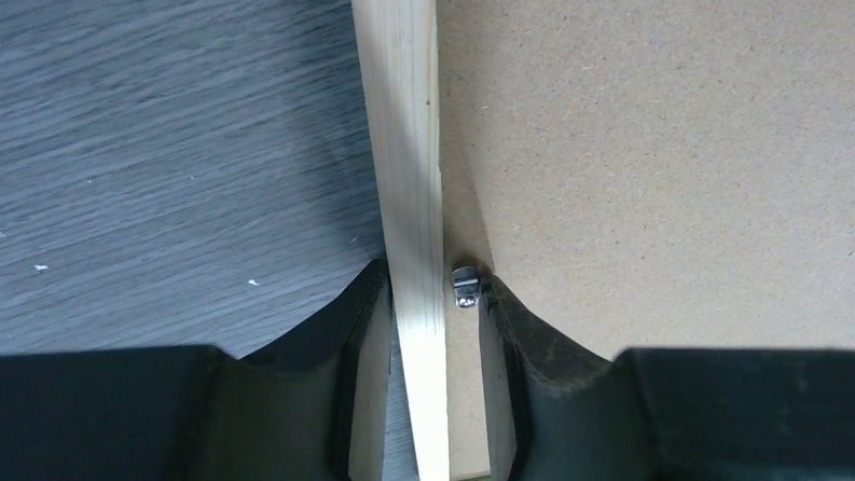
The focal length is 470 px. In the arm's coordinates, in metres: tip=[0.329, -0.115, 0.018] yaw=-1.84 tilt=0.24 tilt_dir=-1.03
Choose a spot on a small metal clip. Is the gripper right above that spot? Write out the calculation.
Small metal clip: pixel (467, 278)
Spot straight below the gripper: (439, 280)
Offset right in the picture ≈ 0.010 m
Offset up in the picture ≈ -0.006 m
Picture right, in the arm's axes = (cos(yaw), sin(yaw)) = (cos(-1.84), sin(-1.84)) = (-0.266, -0.964)
Picture up, in the arm's axes = (-sin(yaw), cos(yaw)) = (0.964, -0.266)
Move = offset right × picture right + offset up × picture up = 0.010 × (-0.266, -0.964) + (-0.006) × (0.964, -0.266) = (-0.008, -0.008) m
Goal = tip + move = (0.329, -0.115) + (-0.008, -0.008) = (0.321, -0.123) m
Length of the move = √((-0.008)² + (-0.008)²) = 0.011 m
Lined up (within 0.02 m)? 0.011 < 0.02, so yes
